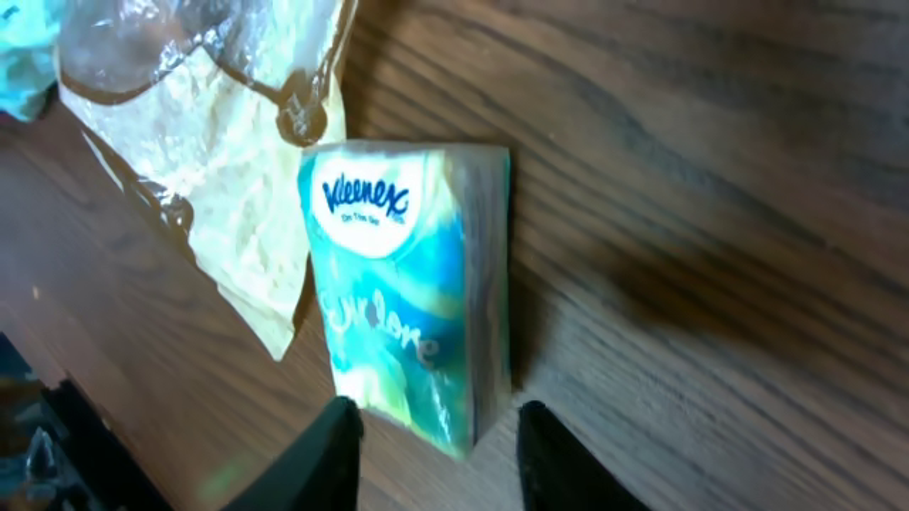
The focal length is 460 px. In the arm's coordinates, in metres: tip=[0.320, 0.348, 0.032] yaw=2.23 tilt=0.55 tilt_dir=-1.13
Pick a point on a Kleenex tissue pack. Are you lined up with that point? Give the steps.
Kleenex tissue pack: pixel (409, 290)
Going straight down, the gripper lands at: (484, 385)
Offset right in the picture ≈ -0.015 m
Offset up in the picture ≈ 0.023 m
Picture right, in the arm's axes = (cos(yaw), sin(yaw)) = (cos(2.23), sin(2.23)) = (-0.612, 0.790)
Picture up, in the arm's axes = (-sin(yaw), cos(yaw)) = (-0.790, -0.612)
Move = offset right × picture right + offset up × picture up = -0.015 × (-0.612, 0.790) + 0.023 × (-0.790, -0.612) = (-0.009, -0.026) m
New position = tip + move = (0.320, 0.348) + (-0.009, -0.026) = (0.311, 0.322) m
Length of the move = √((-0.009)² + (-0.026)²) = 0.028 m
Lined up (within 0.02 m)? 0.028 ≥ 0.02, so no
